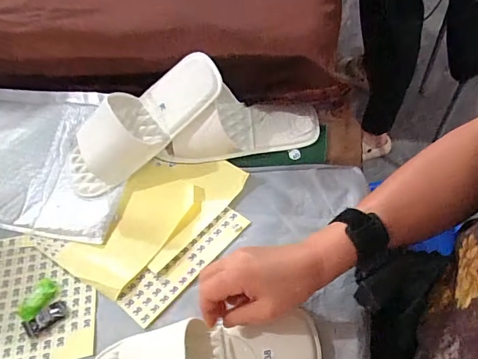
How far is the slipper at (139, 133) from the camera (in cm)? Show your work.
Edges: (75, 181), (214, 64)
True size parallel to the image plane: about 22.9 cm
Size in the image = sqrt((214 - 75)^2 + (181 - 64)^2) = 182 px
Focal length: about 410 px
Depth = focal length * true size / size in the image = 410 * 22.9 / 182 = 51.6 cm
